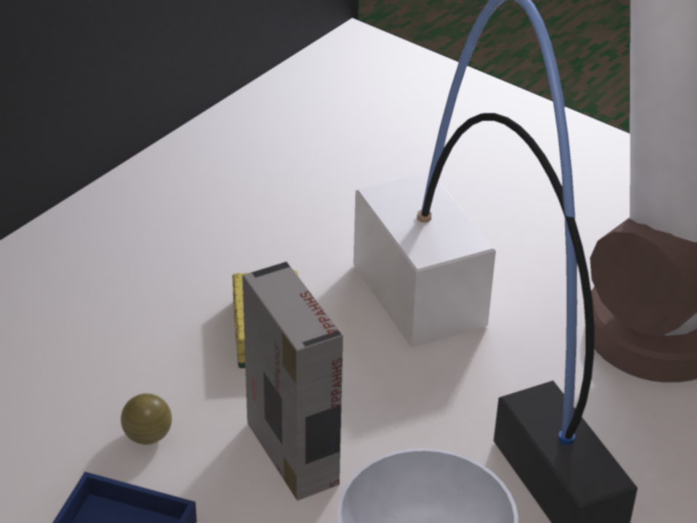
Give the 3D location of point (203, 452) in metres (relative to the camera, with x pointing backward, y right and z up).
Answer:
(-1.232, -0.121, -0.159)

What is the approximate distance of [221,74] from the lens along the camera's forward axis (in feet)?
5.32

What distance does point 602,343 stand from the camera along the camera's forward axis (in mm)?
1317

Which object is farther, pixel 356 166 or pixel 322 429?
pixel 356 166

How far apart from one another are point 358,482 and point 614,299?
301 mm

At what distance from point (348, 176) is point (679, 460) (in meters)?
0.48

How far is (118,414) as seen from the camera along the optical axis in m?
1.26

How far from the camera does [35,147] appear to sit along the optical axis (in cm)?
142.9

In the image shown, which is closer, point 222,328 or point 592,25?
point 222,328

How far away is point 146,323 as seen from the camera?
1.35 m

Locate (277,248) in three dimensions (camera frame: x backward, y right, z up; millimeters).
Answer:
(-1442, -69, 12)

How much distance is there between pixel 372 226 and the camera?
1.35 m

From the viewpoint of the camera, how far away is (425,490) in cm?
118.1

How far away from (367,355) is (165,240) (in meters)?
0.25

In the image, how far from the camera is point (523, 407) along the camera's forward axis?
1202 mm

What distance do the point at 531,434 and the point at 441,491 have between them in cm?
8.6

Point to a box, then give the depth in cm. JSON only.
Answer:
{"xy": [292, 378], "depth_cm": 111.3}

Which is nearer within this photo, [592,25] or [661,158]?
[661,158]
